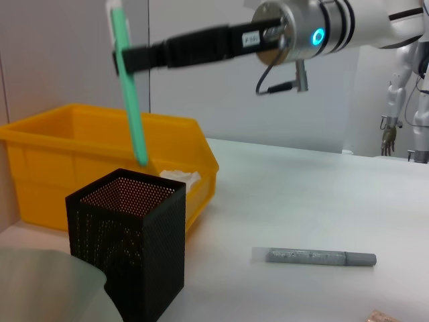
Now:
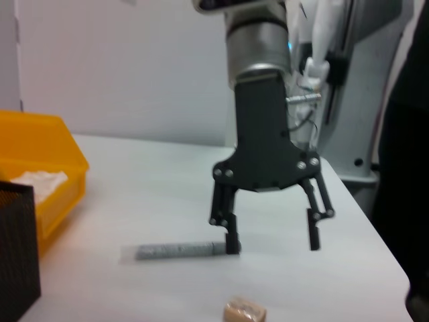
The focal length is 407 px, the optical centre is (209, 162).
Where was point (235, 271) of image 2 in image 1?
[371, 284]
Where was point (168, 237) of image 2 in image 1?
[296, 243]
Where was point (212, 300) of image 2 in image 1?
[349, 312]
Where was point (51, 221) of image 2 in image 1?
[189, 217]
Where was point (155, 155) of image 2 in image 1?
[273, 160]
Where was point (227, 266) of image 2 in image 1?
[362, 278]
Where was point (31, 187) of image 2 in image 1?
[184, 183]
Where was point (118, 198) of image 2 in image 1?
[242, 200]
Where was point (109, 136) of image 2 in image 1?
[227, 140]
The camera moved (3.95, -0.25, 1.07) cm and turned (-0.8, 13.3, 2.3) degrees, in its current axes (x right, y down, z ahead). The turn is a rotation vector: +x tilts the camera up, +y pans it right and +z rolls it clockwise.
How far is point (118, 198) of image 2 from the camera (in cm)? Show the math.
In image 1: (242, 200)
Lens distortion: small
Without the rotation = (242, 200) rotated by (0.8, -13.3, -2.3) degrees = (148, 195)
Shift in x = 148 - 118 = 30 px
Pixels from centre = 148 - 209 = -61 px
Depth = (focal length × move right - pixels from centre × move ahead) / shift = (407 × 3.95 - (-61) × 1.07) / 30 = (1607.65 - (-65.27)) / 30 = 1672.92 / 30 = 55.8 cm
